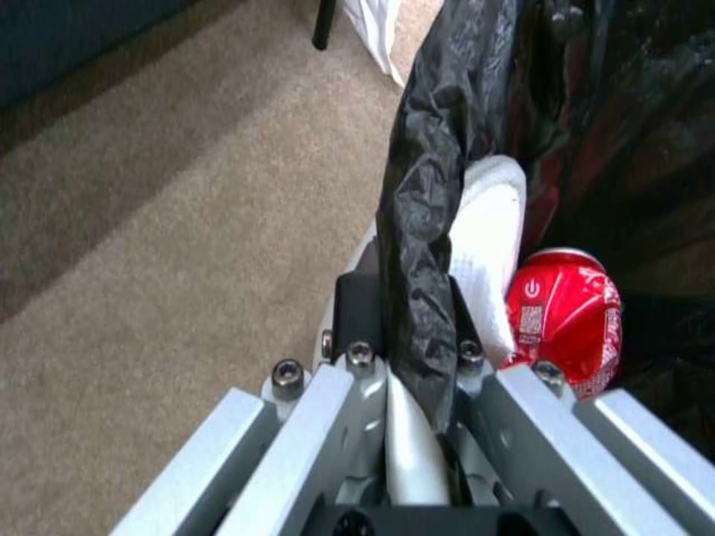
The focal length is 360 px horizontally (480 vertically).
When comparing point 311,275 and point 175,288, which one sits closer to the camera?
point 175,288

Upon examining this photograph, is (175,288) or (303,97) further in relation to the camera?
(303,97)

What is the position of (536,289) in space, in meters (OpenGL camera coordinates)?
(0.107, -0.009, -0.212)

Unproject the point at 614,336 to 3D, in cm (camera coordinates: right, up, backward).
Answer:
(14.0, -2.7, -19.3)

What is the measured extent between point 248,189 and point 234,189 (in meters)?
0.018

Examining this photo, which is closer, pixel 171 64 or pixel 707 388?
pixel 707 388

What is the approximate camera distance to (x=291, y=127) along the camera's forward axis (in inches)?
20.80

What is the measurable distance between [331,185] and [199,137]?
0.180m

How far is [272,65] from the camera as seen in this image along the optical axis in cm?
55.4

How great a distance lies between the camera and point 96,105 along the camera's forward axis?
43.8cm

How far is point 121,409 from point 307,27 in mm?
502

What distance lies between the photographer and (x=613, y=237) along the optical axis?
210mm

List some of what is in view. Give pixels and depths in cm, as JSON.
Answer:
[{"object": "crushed red can", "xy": [570, 316], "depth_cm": 20.2}]

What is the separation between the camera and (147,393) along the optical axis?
0.361 meters

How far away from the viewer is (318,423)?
0.074 metres

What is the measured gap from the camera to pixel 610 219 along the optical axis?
0.206 m

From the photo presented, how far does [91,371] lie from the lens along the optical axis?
35.1 cm

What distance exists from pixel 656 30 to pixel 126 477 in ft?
1.466
